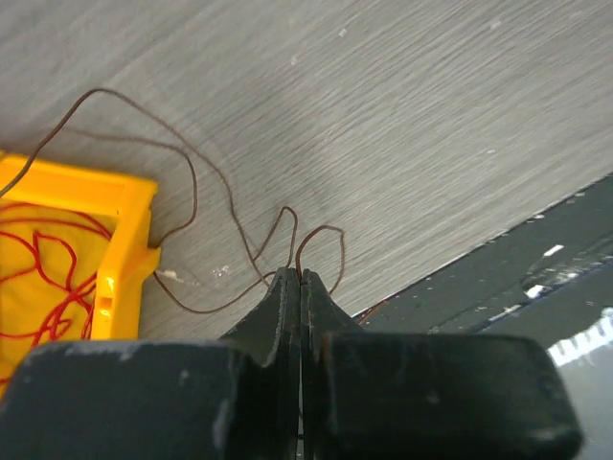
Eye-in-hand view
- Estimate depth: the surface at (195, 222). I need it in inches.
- 10.2 inches.
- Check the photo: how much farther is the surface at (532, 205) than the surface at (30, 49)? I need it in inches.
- 1.5 inches.
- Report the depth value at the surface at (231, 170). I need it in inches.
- 9.8 inches.
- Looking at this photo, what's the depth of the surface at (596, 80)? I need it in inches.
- 9.5 inches.
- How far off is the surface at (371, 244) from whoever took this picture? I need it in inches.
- 10.5 inches.
